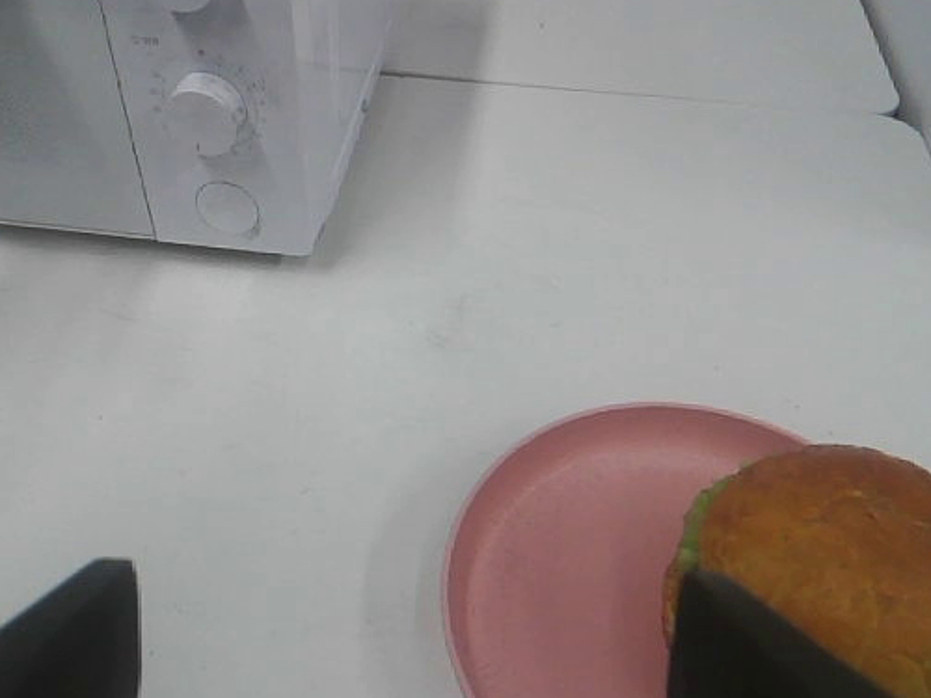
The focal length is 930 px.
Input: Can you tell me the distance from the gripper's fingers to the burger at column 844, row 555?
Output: 22.8 cm.
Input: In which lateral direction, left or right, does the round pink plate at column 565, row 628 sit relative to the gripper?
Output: Right.
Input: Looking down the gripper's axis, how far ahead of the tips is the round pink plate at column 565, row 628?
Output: 21.7 cm.
